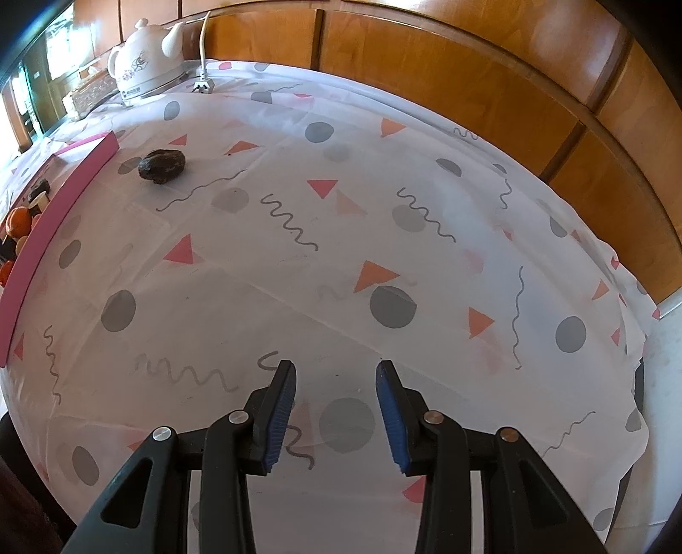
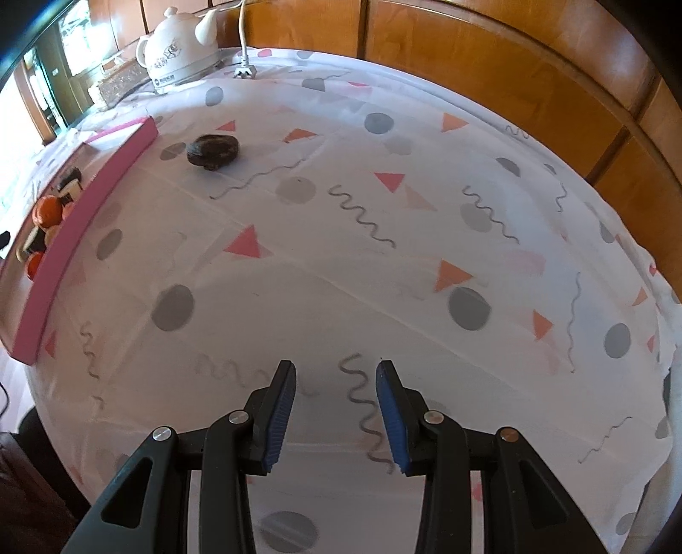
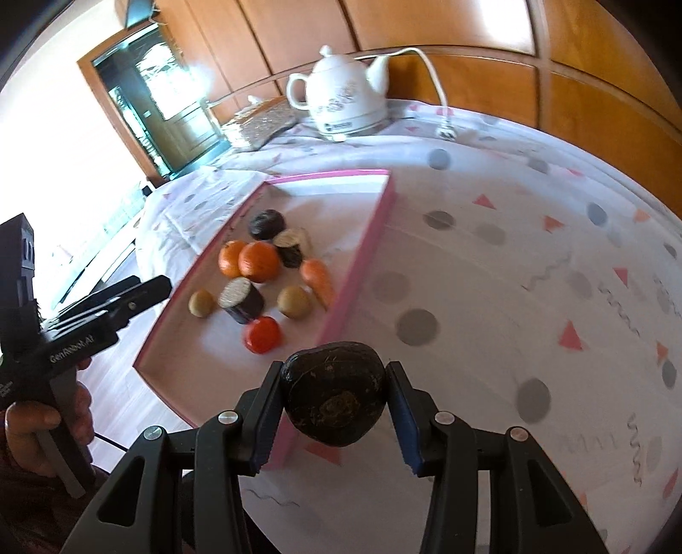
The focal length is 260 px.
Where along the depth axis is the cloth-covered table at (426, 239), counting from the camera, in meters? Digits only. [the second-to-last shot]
0.175
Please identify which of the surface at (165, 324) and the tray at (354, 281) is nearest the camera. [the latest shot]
tray at (354, 281)
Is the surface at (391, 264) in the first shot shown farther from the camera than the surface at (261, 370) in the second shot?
Yes
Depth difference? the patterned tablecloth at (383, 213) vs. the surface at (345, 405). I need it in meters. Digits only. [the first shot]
0.069
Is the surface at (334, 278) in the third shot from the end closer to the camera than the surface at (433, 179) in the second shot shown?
Yes
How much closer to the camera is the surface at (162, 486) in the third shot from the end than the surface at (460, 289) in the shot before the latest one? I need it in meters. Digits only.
0.117
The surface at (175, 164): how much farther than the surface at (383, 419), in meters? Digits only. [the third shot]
3.134
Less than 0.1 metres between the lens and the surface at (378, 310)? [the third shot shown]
No
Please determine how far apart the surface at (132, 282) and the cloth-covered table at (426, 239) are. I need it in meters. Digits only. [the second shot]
0.213
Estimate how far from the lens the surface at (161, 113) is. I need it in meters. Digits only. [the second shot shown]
0.253
